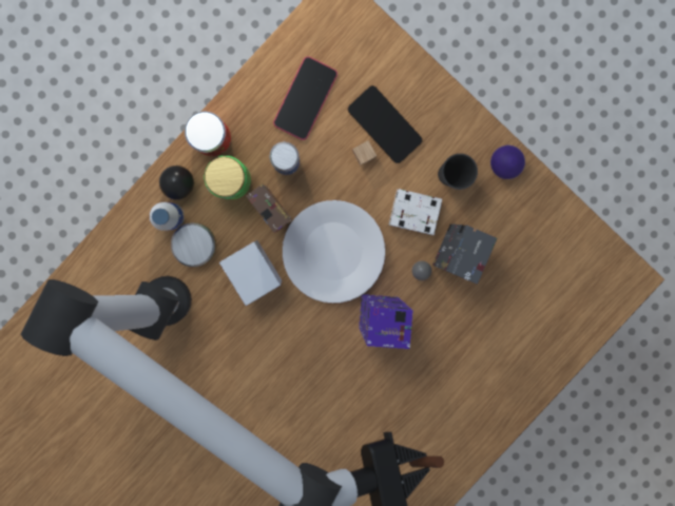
If you measured straight from point (373, 41) to point (396, 14) with a ruler, what would you get (metres)?
0.81
Distance between the block at (364, 153) and the box at (269, 208) please
Measure in metres.
0.25
Depth of the block at (364, 153) from the viewer (metres)?
1.44
